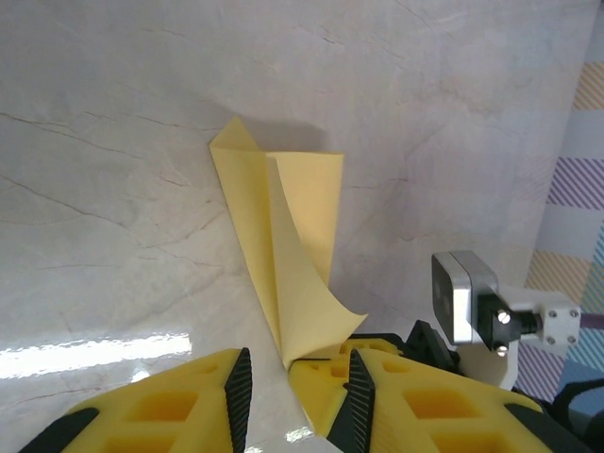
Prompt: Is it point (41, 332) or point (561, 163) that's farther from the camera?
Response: Point (561, 163).

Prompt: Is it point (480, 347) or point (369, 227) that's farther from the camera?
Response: Point (369, 227).

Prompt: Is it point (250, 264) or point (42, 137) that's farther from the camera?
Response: Point (250, 264).

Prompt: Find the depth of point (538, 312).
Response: 17.3 centimetres.

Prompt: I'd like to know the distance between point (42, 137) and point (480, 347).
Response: 22.4 centimetres.

